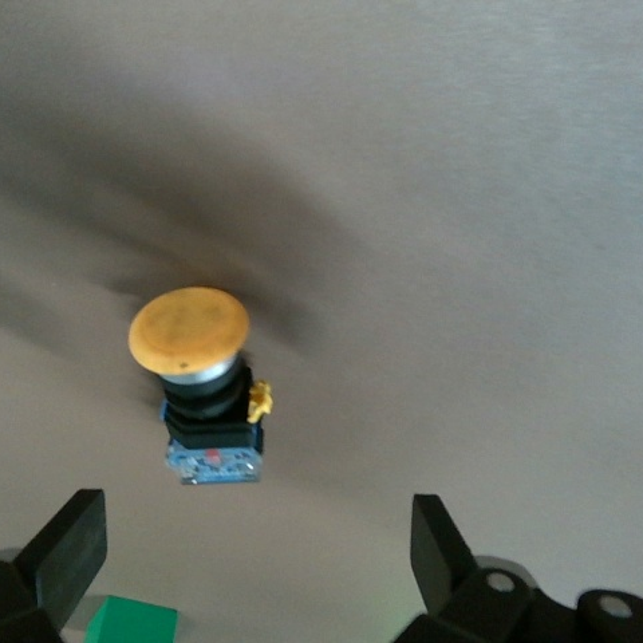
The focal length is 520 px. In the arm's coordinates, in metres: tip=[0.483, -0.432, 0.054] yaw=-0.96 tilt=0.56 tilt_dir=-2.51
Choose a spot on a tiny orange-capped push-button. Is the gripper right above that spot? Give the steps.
Tiny orange-capped push-button: at (190, 328)
Spot straight below the gripper: (262, 428)
Offset right in the picture: about -0.021 m
Offset up in the picture: about 0.049 m
Picture right, in the arm's axes = (cos(yaw), sin(yaw)) = (cos(-0.96), sin(-0.96)) = (0.574, -0.819)
Picture up, in the arm's axes = (-sin(yaw), cos(yaw)) = (0.819, 0.574)
Move = offset right * picture right + offset up * picture up = -0.021 * (0.574, -0.819) + 0.049 * (0.819, 0.574) = (0.028, 0.045) m
Goal = tip + move = (0.483, -0.432) + (0.028, 0.045) = (0.511, -0.387) m
Length of the move = sqrt(0.028^2 + 0.045^2) = 0.053 m
Lined up (within 0.02 m)? 0.053 >= 0.02, so no
